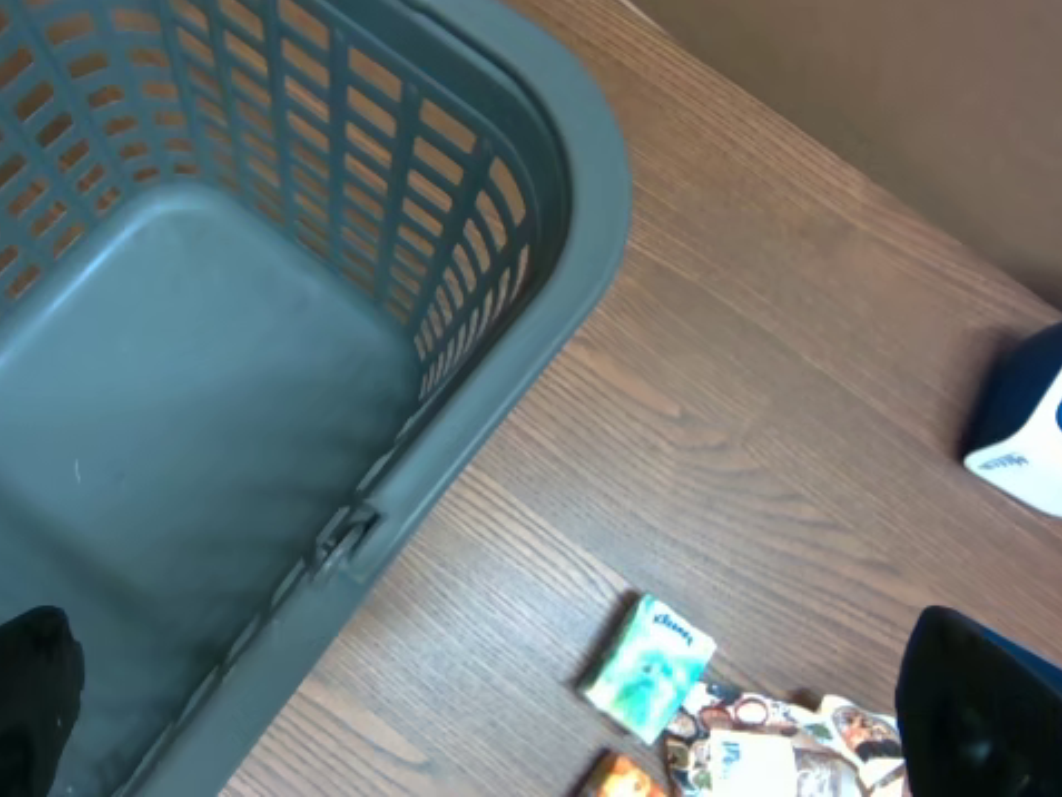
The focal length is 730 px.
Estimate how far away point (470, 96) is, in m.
0.25
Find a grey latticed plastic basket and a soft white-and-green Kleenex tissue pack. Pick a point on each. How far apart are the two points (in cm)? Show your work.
Grey latticed plastic basket: at (181, 243), depth ≈ 46.6 cm
Soft white-and-green Kleenex tissue pack: at (651, 671), depth ≈ 44.4 cm
Offset in the image plane ≈ 40.0 cm
Depth offset = 46.6 − 44.4 = 2.2 cm
Straight-line distance = √(offset in the image plane² + depth offset²) = √(40.0² + 2.2²) = 40.1 cm
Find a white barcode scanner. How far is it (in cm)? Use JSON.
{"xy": [1060, 450], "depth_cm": 46.1}
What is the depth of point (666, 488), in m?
0.49
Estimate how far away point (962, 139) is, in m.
0.51
